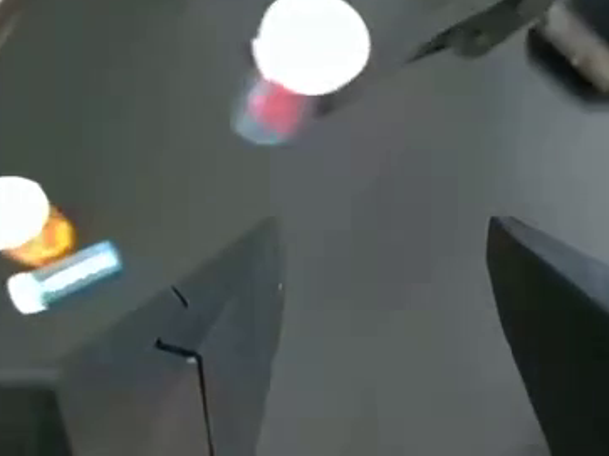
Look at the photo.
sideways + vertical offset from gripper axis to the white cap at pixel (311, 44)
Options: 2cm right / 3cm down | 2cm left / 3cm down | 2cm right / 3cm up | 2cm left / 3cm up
2cm left / 3cm up

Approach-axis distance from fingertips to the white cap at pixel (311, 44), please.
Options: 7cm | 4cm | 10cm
4cm

